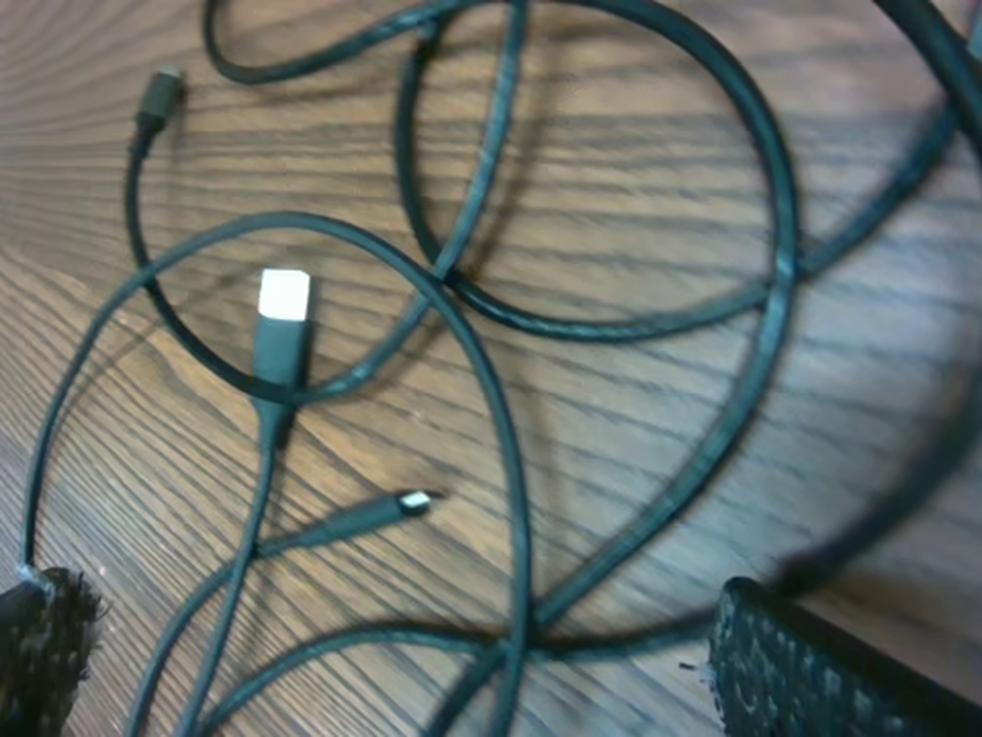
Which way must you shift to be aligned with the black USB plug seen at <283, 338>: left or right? left
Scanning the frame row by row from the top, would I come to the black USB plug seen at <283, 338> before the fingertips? yes
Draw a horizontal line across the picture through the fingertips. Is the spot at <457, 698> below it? yes
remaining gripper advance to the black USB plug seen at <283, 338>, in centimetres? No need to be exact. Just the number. 10
